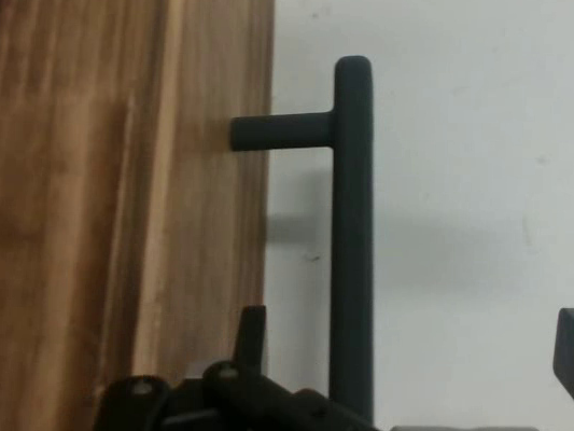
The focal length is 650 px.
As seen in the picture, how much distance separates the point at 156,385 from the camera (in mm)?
124

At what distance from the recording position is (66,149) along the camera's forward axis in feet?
0.620

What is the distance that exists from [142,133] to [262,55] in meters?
0.139

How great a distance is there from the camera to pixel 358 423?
0.343ft

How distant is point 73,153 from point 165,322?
56mm

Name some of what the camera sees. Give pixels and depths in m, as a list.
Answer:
- bar (352, 230): 0.235 m

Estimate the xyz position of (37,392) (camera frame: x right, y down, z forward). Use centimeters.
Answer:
(-6.4, 4.6, 17.1)

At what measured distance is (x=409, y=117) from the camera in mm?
317

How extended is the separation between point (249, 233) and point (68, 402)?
132 mm

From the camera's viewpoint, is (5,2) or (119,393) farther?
(5,2)

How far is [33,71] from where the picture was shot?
199 mm

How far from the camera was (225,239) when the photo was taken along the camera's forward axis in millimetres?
252

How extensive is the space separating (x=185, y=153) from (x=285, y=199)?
11.6 cm

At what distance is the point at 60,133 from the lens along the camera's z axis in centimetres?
19.1

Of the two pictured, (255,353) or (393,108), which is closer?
(255,353)

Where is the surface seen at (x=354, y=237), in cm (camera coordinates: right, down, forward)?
(2.5, 0.8, 23.4)

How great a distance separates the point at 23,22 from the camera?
0.673 feet

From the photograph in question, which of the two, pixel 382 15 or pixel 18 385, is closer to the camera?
pixel 18 385
